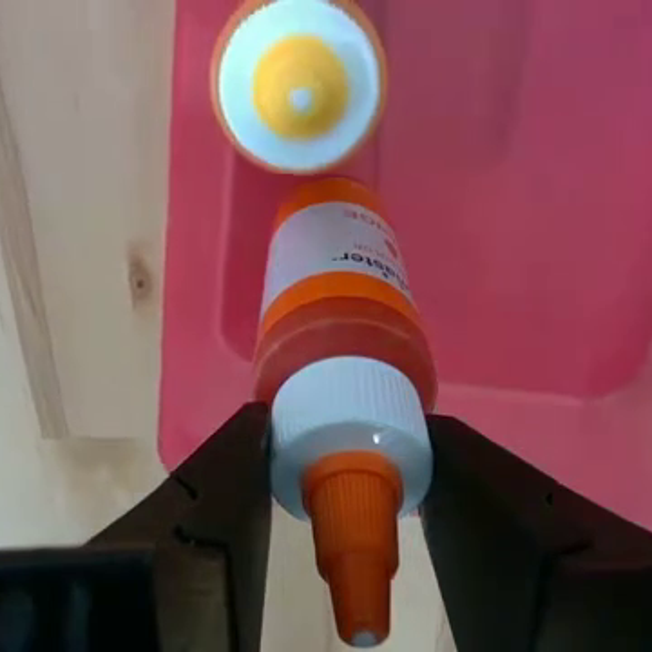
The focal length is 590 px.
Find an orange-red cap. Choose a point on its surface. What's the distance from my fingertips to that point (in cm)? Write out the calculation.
Where the fingertips would meet: at (352, 434), depth ≈ 11.0 cm
Orange-red cap: at (352, 486), depth ≈ 8.5 cm
Forward = object depth − fingertip depth = 8.5 − 11.0 = -2.5 cm
Right of the fingertips ≈ -0.2 cm
Down from the fingertips ≈ 0.3 cm
Distance = √(forward² + right² + down²) = √((-2.5)² + (-0.2)² + 0.3²) = 2.5 cm
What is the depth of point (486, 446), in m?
0.087
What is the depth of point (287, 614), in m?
0.286
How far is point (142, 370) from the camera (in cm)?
22.6
